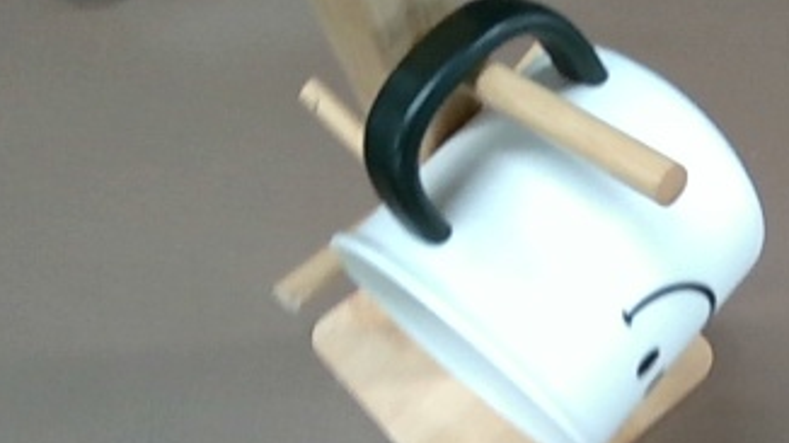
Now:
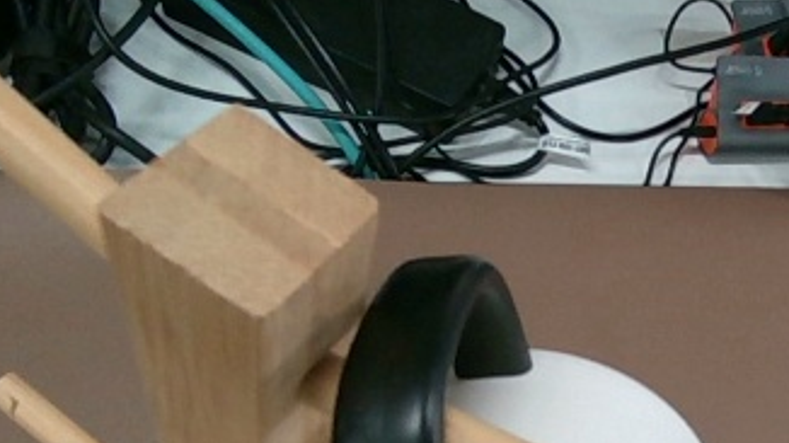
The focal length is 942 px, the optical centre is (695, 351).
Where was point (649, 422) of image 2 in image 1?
[672, 98]
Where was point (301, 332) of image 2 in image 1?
[393, 2]
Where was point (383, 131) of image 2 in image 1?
out of view
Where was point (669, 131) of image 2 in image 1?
out of view
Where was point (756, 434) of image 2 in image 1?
out of view
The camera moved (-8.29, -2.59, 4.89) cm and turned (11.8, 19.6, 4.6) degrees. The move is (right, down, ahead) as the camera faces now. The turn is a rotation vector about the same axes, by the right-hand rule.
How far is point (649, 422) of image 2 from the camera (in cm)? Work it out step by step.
Same point in image 1: (672, 98)
Lens distortion: small
With the camera's turn undone = (672, 98) rotated by (-11.8, -19.6, -4.6) degrees = (326, 305)
Parallax in x = 326 − 649 = -323 px
Pixels from centre = 326 − 695 = -369 px
Depth = (focal length × move right − pixels from centre × move ahead) ÷ parallax = (942 × (-8.29) − (-369) × 4.89) ÷ (-323) = (-7809.18 − (-1804.41)) ÷ (-323) = -6004.77 ÷ (-323) = 18.6 cm
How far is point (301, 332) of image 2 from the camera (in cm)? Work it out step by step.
Same point in image 1: (393, 2)
Lens distortion: small
With the camera's turn undone = (393, 2) rotated by (-11.8, -19.6, -4.6) degrees = (-18, 208)
Parallax in x = -18 − 301 = -319 px
Pixels from centre = -18 − 695 = -713 px
Depth = (focal length × move right − pixels from centre × move ahead) ÷ parallax = (942 × (-8.29) − (-713) × 4.89) ÷ (-319) = (-7809.18 − (-3486.57)) ÷ (-319) = -4322.61 ÷ (-319) = 13.6 cm
